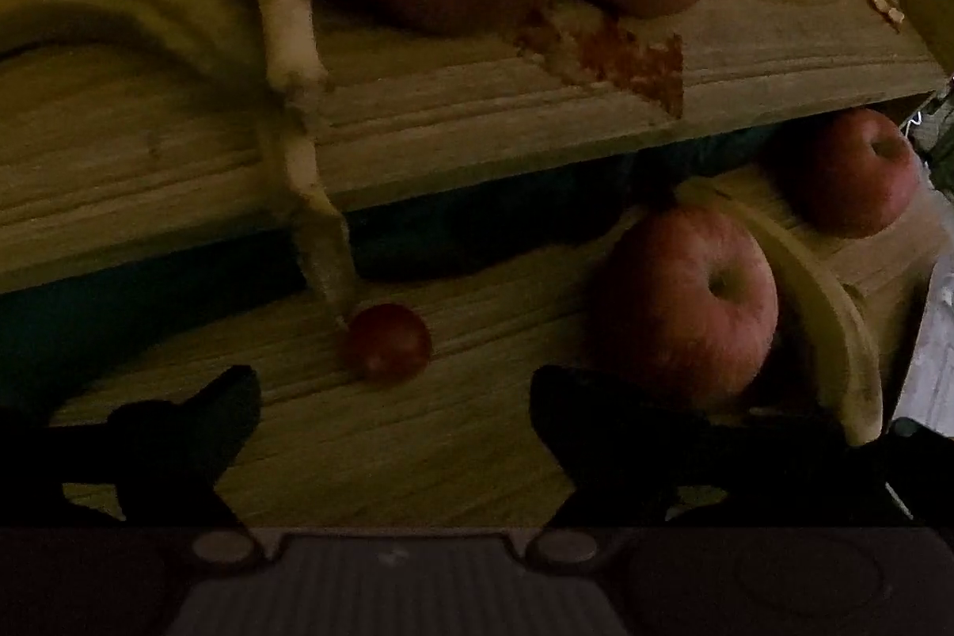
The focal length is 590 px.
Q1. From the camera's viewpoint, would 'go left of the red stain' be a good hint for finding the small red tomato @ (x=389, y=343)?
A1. yes

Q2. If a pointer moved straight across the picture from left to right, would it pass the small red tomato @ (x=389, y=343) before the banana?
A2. yes

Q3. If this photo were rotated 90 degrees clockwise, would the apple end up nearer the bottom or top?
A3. bottom

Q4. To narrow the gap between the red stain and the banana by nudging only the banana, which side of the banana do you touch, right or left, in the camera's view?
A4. right

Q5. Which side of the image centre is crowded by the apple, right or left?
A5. right

